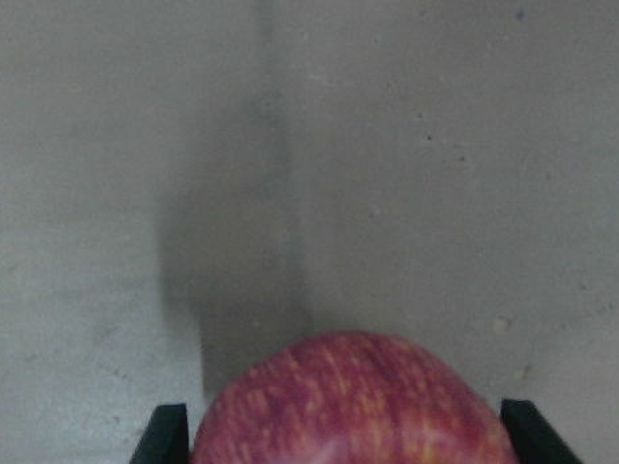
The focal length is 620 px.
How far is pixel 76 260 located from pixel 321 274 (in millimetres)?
62

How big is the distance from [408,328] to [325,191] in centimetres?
4.1

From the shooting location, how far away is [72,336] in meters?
0.16

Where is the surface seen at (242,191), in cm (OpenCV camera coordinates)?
(-1.7, -1.0, 15.4)

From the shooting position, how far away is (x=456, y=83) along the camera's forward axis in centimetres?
15.2

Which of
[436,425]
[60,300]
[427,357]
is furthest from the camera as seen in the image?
[60,300]

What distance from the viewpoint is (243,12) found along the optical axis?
148 millimetres

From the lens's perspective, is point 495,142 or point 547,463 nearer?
point 547,463

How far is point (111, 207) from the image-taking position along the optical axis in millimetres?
153

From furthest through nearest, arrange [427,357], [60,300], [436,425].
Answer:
[60,300]
[427,357]
[436,425]

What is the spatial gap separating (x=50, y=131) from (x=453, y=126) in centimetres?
10.0

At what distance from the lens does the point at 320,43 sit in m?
0.15

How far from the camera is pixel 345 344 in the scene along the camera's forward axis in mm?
133

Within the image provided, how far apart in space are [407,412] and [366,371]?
1.1cm

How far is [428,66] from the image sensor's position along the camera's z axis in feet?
0.49

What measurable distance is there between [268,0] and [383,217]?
0.197 ft

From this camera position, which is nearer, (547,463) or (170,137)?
(547,463)

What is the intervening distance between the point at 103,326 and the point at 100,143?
0.05 meters

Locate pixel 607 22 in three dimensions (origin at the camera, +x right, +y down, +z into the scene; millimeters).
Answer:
(73, -51, 151)

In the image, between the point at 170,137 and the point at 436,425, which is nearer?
the point at 436,425

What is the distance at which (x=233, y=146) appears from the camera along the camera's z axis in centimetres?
15.2

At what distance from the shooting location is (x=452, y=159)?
15.4cm

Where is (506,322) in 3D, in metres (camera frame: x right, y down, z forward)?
(0.050, 0.023, 0.160)
